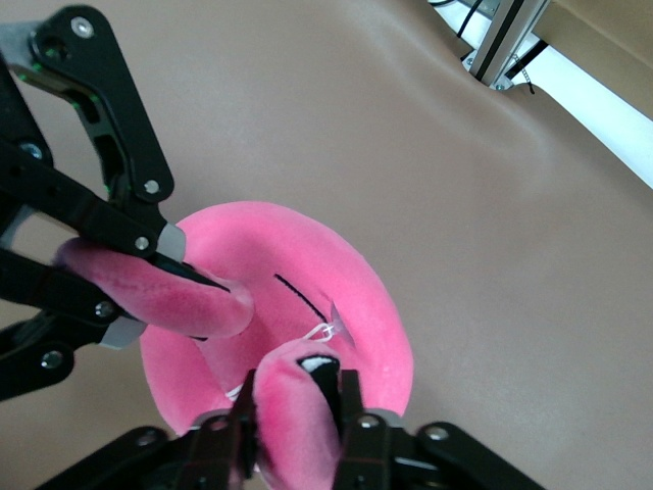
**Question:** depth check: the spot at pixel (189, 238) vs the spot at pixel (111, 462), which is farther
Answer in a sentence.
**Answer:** It's the spot at pixel (189, 238).

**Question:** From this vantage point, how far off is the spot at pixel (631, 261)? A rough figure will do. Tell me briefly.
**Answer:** Close to 539 mm.

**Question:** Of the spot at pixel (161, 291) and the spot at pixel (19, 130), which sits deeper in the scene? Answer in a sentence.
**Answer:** The spot at pixel (161, 291) is the farther one.

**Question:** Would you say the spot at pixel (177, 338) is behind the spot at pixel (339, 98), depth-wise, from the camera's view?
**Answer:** no

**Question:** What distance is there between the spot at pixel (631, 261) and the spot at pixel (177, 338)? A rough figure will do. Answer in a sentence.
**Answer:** I'd say 600 mm.

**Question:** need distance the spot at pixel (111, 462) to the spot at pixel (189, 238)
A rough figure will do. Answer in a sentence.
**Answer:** My estimate is 114 mm.

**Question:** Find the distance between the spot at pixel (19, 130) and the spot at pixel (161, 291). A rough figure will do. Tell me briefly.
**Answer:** Close to 66 mm.

